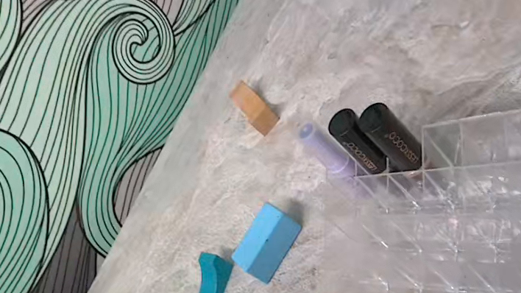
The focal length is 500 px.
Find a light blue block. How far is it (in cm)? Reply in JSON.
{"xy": [271, 235], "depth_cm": 40.4}
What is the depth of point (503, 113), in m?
0.328
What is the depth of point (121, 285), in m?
0.569
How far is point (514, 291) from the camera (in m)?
0.280
